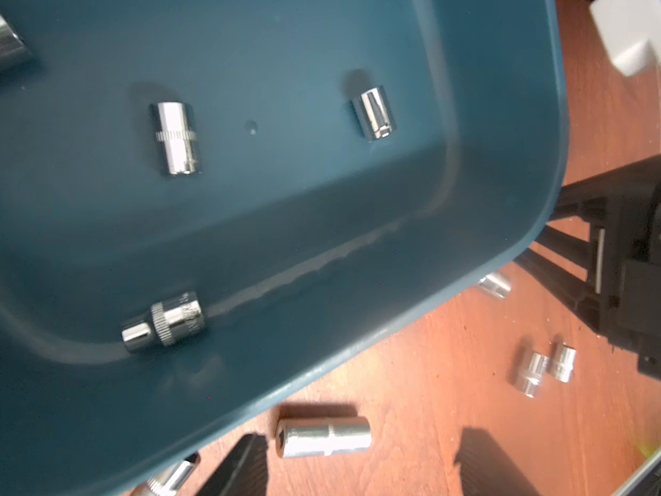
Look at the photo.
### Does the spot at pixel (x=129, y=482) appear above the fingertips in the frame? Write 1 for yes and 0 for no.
0.

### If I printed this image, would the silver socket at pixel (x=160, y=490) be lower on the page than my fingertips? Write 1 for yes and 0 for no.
1.

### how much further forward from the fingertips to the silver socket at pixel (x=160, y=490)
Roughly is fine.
About 1 in.

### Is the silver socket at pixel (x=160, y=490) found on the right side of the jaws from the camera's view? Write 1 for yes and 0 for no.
0

